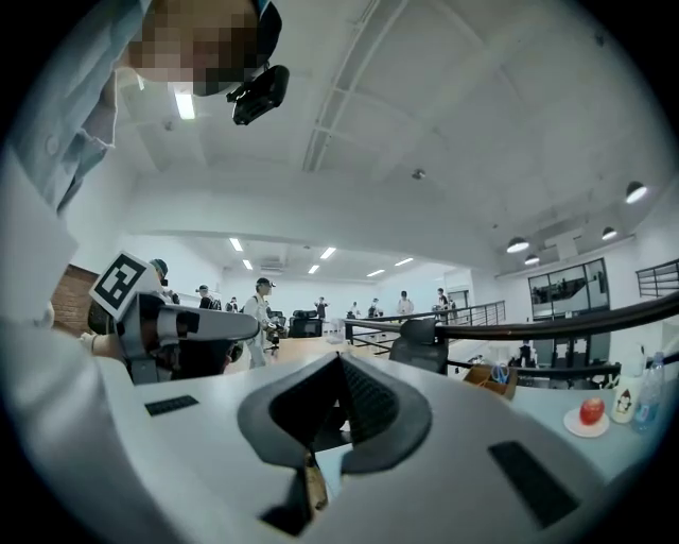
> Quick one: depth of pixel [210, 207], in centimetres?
I'd say 180.6cm.
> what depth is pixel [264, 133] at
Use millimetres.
Looks like 1689mm.
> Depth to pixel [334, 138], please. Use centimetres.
Estimated at 199.6cm.
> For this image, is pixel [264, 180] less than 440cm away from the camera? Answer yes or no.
yes
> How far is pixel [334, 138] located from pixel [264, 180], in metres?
About 1.253m, straight-line.
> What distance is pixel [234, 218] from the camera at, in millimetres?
It's about 1933mm away.
